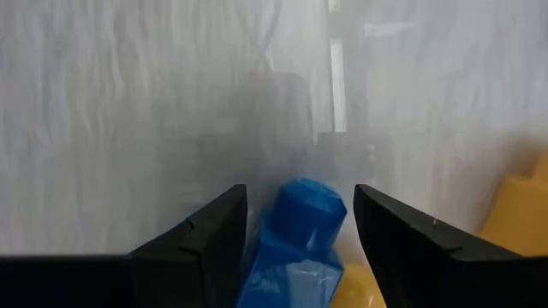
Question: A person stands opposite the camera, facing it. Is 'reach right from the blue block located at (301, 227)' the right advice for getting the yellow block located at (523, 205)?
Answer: No

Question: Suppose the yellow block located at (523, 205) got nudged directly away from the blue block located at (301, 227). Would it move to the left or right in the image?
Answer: Right

